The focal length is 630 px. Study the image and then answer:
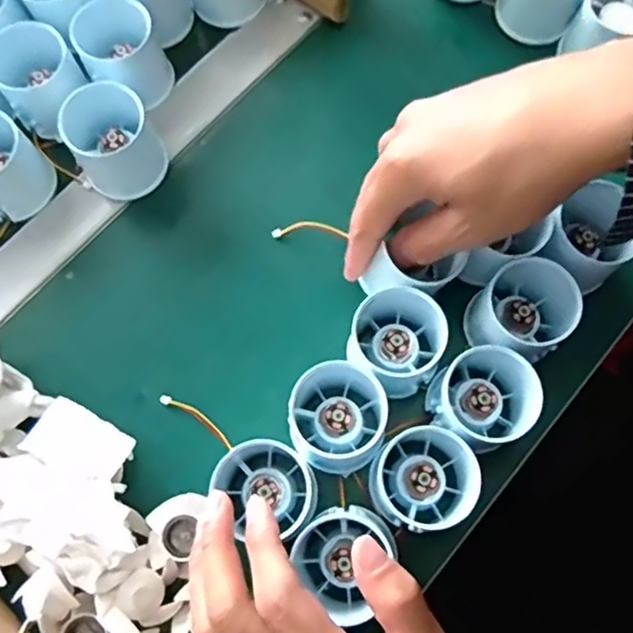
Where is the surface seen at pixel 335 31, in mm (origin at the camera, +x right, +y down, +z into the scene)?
(14, -208, 464)

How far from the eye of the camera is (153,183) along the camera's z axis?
1.392 ft

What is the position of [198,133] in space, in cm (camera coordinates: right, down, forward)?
(-8.2, -12.7, 44.0)

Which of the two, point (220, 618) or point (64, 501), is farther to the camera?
point (64, 501)

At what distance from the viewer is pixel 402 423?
1.220ft

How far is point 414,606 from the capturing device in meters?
0.278

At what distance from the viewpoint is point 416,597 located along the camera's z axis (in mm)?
281

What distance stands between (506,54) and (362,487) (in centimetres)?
32.8

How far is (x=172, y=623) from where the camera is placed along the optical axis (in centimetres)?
33.4

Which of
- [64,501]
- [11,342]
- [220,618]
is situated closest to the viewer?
[220,618]

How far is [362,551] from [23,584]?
0.196m

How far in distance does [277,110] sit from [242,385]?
0.203 metres

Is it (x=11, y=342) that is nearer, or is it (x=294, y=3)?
(x=11, y=342)

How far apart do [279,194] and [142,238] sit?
9.5cm

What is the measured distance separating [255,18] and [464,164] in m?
0.264

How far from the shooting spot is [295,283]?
0.405 meters

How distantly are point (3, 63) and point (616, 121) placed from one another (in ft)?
1.225

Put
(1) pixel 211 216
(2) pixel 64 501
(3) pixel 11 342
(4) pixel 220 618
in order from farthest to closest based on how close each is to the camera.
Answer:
(1) pixel 211 216 > (3) pixel 11 342 > (2) pixel 64 501 > (4) pixel 220 618

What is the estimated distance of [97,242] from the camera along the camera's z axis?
16.29 inches

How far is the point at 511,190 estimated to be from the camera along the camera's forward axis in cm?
27.4

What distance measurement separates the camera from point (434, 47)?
0.463 meters

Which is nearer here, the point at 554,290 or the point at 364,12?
the point at 554,290

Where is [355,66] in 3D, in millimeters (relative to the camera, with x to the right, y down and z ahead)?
(29, -184, 466)
